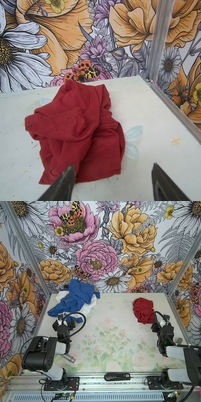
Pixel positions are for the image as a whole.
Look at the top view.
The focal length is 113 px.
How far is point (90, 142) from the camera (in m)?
0.196
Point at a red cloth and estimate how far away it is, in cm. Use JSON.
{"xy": [77, 132], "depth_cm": 18.3}
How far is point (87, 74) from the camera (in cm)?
47.4
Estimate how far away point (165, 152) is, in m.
0.231
